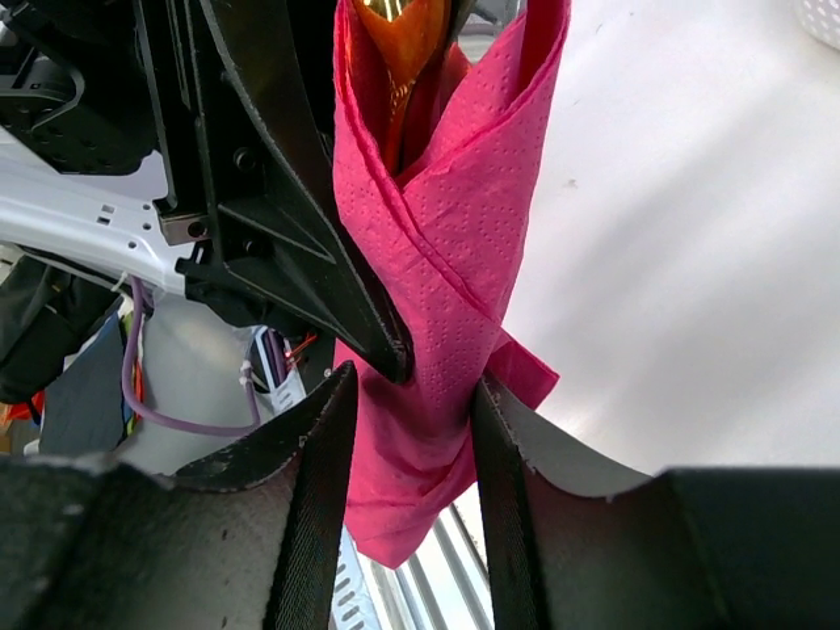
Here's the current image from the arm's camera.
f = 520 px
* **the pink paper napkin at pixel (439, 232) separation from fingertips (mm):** 56
